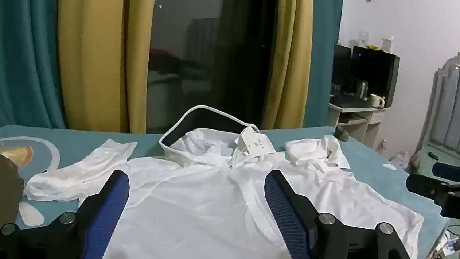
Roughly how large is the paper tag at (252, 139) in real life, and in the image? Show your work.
Actual size ≈ 8.1 cm
Endpoints: (245, 129), (262, 155)
Apparent size = √((262 − 245)² + (155 − 129)²) = 31 px
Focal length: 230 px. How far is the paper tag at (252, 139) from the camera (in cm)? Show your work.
Distance from the camera = focal length × actual size ÷ apparent size = 230 × 8.1 ÷ 31 = 60.1 cm
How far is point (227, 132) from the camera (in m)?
0.59
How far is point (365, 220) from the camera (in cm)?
30.0
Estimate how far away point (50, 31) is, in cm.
53.0
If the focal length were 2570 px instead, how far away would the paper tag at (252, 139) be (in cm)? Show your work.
Distance from the camera = focal length × actual size ÷ apparent size = 2570 × 8.1 ÷ 31 = 671.5 cm
